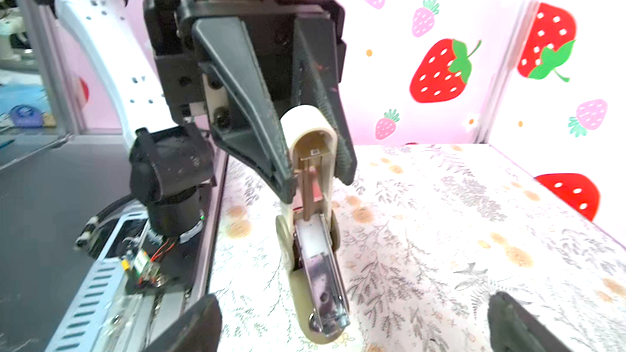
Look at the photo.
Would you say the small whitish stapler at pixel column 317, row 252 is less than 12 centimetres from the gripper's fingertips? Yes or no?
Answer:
Yes
